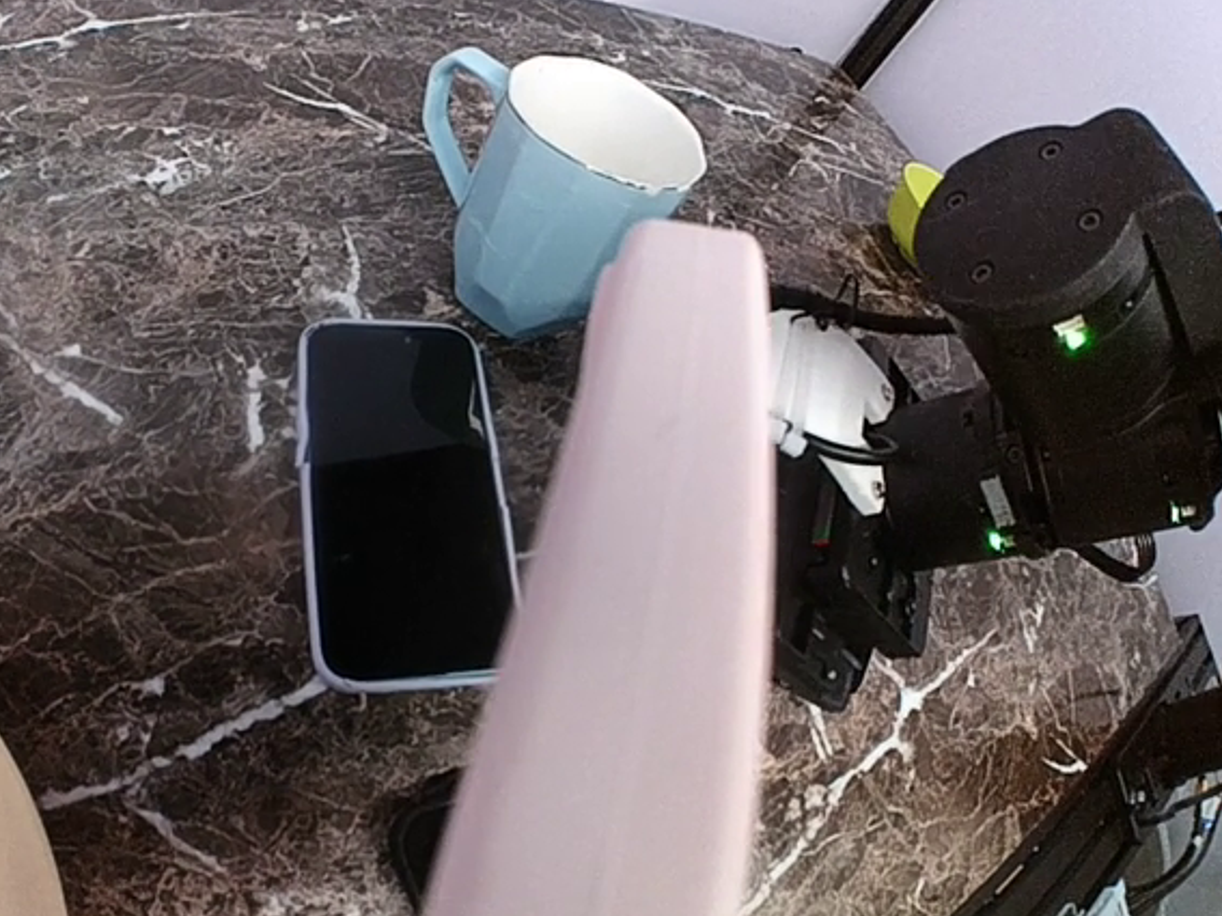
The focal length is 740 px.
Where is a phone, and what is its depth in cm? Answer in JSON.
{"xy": [412, 580], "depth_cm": 25.5}
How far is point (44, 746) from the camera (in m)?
0.196
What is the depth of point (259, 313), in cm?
29.6
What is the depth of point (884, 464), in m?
0.217
